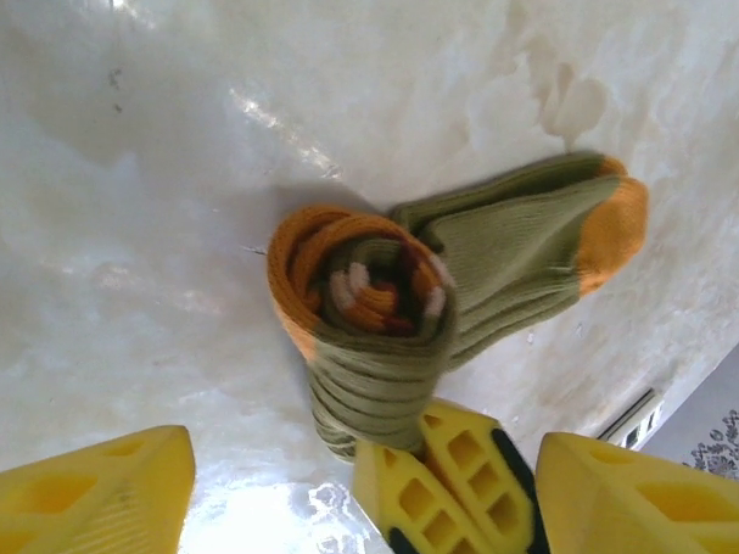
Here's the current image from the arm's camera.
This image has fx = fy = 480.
The spot at pixel (189, 145) is how far from the camera in inches?

about 4.4 inches

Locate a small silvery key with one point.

This image doesn't seem to have a small silvery key in it.

Please identify which of the spot at pixel (368, 510) and the spot at pixel (183, 63) is nearest the camera.

the spot at pixel (183, 63)

Find the roll and give the pixel.

(371, 312)

Point to an olive-green sock.

(504, 245)

